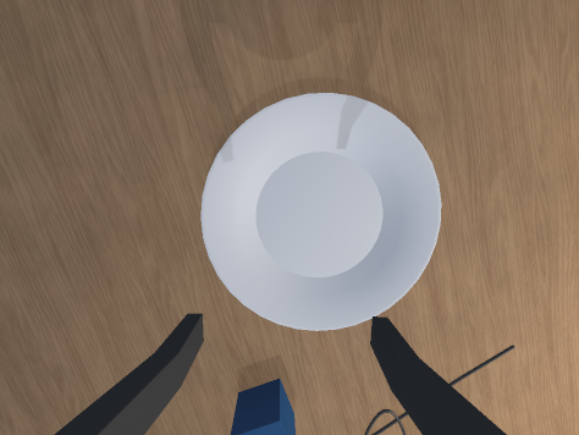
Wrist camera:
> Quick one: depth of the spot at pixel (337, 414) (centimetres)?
28 cm from the camera.
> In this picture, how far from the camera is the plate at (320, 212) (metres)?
The plate at (320, 212) sits about 0.24 m away.
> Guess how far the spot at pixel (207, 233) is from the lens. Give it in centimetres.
I'd estimate 22 cm.
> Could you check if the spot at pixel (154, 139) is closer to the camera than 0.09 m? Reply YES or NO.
NO
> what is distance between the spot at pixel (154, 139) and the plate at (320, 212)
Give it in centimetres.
~16 cm
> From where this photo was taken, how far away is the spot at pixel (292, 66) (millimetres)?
The camera is 218 mm from the spot at pixel (292, 66).
